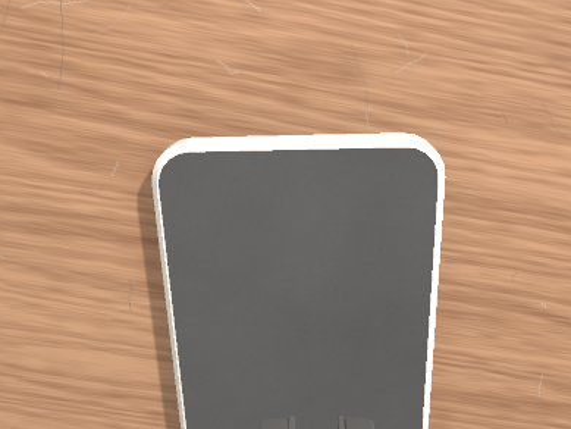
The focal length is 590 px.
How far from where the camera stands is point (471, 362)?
168 millimetres

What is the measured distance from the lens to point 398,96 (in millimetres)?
142

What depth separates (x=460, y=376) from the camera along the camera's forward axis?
17.0 cm

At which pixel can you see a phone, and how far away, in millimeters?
(300, 319), 155 millimeters

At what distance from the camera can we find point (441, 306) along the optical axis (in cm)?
16.2

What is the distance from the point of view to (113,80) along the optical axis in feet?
0.469

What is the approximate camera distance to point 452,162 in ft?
0.485

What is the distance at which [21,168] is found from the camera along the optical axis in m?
0.151
